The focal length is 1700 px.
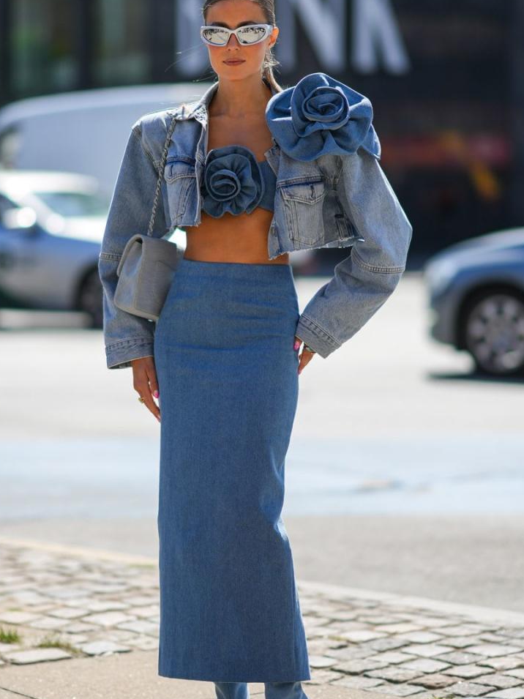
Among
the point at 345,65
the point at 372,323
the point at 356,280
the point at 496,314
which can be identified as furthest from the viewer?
the point at 345,65

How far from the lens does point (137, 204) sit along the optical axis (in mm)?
4229

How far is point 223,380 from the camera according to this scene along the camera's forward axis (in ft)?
13.0

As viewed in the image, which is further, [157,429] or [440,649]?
[157,429]

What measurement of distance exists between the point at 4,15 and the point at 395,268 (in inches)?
1651

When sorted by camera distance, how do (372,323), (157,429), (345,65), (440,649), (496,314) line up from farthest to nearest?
(345,65) > (372,323) > (496,314) > (157,429) > (440,649)

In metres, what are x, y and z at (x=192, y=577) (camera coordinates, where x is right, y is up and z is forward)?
(-0.16, -0.53, 3.99)

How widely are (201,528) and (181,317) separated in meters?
0.50

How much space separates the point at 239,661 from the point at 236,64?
4.68 feet

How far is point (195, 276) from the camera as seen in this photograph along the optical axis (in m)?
4.04

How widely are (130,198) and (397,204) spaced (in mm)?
662

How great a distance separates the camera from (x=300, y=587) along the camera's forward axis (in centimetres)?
604

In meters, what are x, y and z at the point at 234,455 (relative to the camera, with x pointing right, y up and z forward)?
(-0.06, -0.25, 3.96)

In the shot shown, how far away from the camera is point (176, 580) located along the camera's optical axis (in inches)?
158

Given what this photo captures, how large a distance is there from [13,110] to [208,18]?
79.2ft

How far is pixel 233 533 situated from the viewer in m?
3.96

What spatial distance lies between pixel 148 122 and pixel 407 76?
35.9m

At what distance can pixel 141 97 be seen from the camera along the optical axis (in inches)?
1021

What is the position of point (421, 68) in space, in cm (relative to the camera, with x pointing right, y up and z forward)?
(374, 657, 3962)

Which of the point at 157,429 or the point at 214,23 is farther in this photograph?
the point at 157,429

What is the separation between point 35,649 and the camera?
5.06 m

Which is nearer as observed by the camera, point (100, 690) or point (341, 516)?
point (100, 690)

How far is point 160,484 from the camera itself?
13.4 ft
